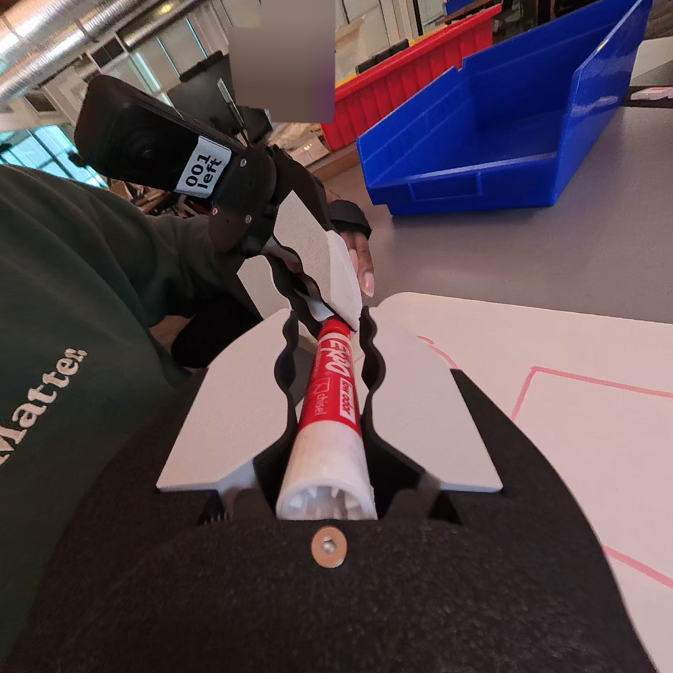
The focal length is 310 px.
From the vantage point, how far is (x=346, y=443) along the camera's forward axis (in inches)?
2.59

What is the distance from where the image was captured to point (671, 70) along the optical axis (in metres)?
0.390

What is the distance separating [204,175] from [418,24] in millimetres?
4983

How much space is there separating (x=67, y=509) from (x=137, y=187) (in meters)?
4.662

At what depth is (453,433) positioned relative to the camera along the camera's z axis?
7.4 centimetres

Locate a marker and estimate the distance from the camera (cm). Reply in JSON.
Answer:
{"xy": [332, 397], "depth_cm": 8.2}

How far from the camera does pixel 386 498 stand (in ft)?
0.516

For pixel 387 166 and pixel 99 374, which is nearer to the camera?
pixel 99 374

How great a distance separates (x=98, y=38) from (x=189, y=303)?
6.634 m

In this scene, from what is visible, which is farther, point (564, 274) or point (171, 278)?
point (171, 278)

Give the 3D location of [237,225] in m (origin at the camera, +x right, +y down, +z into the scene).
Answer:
(-0.068, -0.075, 0.203)

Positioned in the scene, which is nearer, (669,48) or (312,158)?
(669,48)

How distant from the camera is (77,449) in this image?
7.78 inches

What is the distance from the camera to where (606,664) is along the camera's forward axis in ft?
0.131

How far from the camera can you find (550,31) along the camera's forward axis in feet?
1.276

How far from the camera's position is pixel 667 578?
0.110 metres

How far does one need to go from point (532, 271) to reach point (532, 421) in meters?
0.133

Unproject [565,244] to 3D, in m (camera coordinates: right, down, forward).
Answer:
(0.181, -0.074, 0.246)
